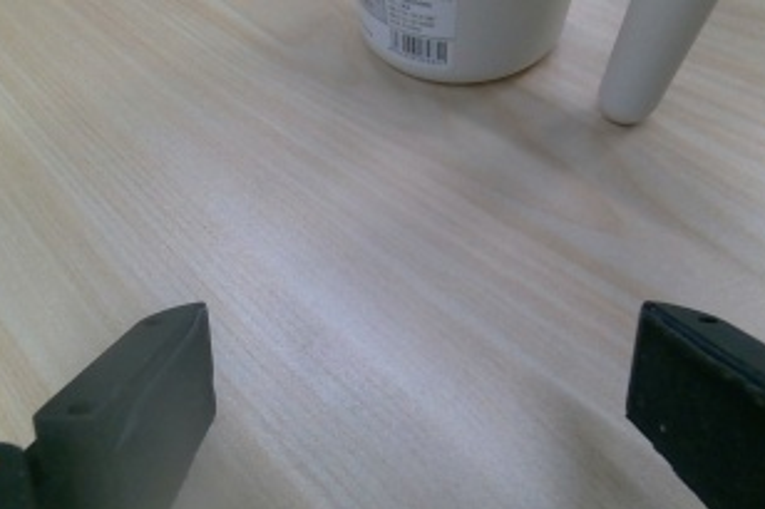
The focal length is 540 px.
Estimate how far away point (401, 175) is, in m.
0.157
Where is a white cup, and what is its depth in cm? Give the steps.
Position in the image: (448, 40)
Edge pixels: (368, 40), (557, 40)
Apparent size = 557 - 368 = 189 px
True size ≈ 6.0 cm
Distance = focal length · true size / apparent size = 540 · 6.0 / 189 = 17.1 cm
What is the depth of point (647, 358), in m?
0.088
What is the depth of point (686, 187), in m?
0.150
